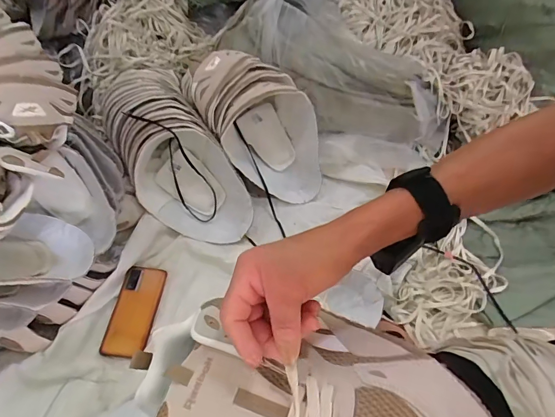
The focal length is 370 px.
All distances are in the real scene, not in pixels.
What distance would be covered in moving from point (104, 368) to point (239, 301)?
49.4cm

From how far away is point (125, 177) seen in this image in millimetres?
747

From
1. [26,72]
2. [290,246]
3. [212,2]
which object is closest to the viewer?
[290,246]

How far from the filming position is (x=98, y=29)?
878 mm

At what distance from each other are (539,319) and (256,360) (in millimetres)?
635

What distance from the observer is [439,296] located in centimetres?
68.1

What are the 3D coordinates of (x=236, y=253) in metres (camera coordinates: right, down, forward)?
(-0.080, 0.088, 0.723)

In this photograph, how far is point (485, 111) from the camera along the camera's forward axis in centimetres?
78.7

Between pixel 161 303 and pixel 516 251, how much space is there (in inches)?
26.89

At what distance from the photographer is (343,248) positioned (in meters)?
0.252

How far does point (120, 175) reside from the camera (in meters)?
0.718

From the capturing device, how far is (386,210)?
0.857 ft

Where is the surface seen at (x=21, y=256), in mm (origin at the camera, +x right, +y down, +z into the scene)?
(-414, 78, 600)

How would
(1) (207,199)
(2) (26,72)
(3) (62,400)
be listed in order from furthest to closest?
(1) (207,199) > (3) (62,400) > (2) (26,72)

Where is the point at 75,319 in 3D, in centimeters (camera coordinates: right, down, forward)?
(-34.8, 19.1, 63.9)

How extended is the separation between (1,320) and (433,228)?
0.626m

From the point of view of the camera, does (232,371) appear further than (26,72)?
No

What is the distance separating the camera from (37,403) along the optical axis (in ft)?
2.008

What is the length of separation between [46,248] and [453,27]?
962 mm

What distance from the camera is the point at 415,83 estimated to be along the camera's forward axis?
2.580 ft

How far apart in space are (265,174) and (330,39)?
30.5 cm

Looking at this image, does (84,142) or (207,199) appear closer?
(84,142)

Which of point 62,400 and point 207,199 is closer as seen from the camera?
point 62,400
